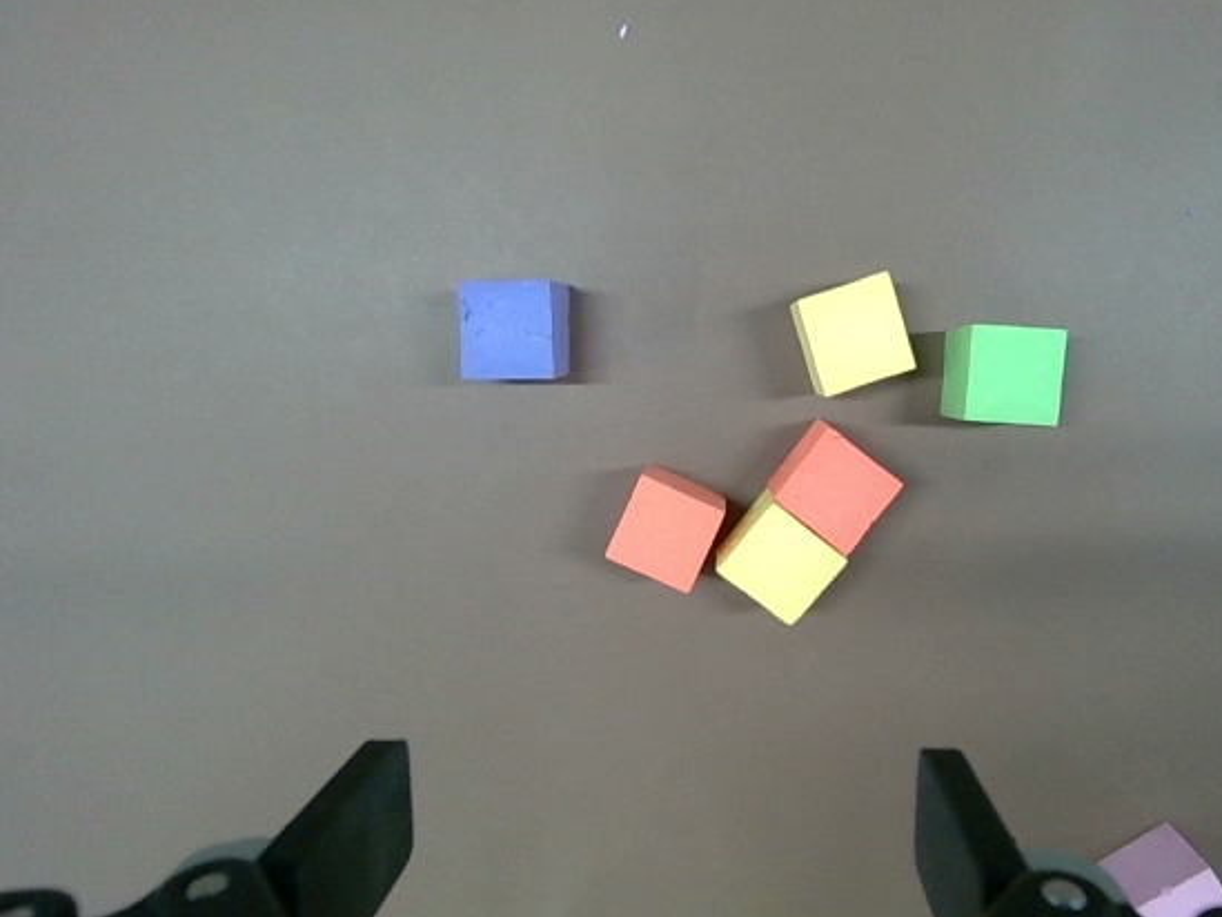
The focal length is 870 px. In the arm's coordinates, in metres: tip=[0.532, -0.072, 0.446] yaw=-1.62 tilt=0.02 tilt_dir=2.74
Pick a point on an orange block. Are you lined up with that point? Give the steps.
Orange block: at (671, 524)
Spot straight below the gripper: (709, 492)
Gap right in the image ≈ -0.024 m
Gap up in the image ≈ -0.016 m
Image right, in the arm's axes = (cos(yaw), sin(yaw)) = (cos(-1.62), sin(-1.62)) = (-0.049, -0.999)
Image up, in the arm's axes = (-sin(yaw), cos(yaw)) = (0.999, -0.049)
Move = gap right * image right + gap up * image up = -0.024 * (-0.049, -0.999) + (-0.016) * (0.999, -0.049) = (-0.015, 0.025) m
New position = tip + move = (0.532, -0.072) + (-0.015, 0.025) = (0.517, -0.047) m
Length of the move = sqrt((-0.015)^2 + 0.025^2) = 0.029 m
Lined up (within 0.02 m)? 0.029 >= 0.02, so no
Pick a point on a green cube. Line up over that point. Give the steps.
Green cube: at (1002, 368)
Spot straight below the gripper: (709, 492)
Gap right in the image ≈ 0.187 m
Gap up in the image ≈ 0.079 m
Image right, in the arm's axes = (cos(yaw), sin(yaw)) = (cos(-1.62), sin(-1.62)) = (-0.049, -0.999)
Image up, in the arm's axes = (-sin(yaw), cos(yaw)) = (0.999, -0.049)
Move = gap right * image right + gap up * image up = 0.187 * (-0.049, -0.999) + 0.079 * (0.999, -0.049) = (0.070, -0.191) m
New position = tip + move = (0.532, -0.072) + (0.070, -0.191) = (0.602, -0.263) m
Length of the move = sqrt(0.070^2 + (-0.191)^2) = 0.203 m
Lined up before the move (within 0.02 m)? 0.203 >= 0.02, so no
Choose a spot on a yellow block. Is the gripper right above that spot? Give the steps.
Yellow block: at (853, 334)
Spot straight below the gripper: (709, 492)
Gap right in the image ≈ 0.093 m
Gap up in the image ≈ 0.102 m
Image right, in the arm's axes = (cos(yaw), sin(yaw)) = (cos(-1.62), sin(-1.62)) = (-0.049, -0.999)
Image up, in the arm's axes = (-sin(yaw), cos(yaw)) = (0.999, -0.049)
Move = gap right * image right + gap up * image up = 0.093 * (-0.049, -0.999) + 0.102 * (0.999, -0.049) = (0.097, -0.098) m
New position = tip + move = (0.532, -0.072) + (0.097, -0.098) = (0.629, -0.170) m
Length of the move = sqrt(0.097^2 + (-0.098)^2) = 0.138 m
Lined up (within 0.02 m)? 0.138 >= 0.02, so no
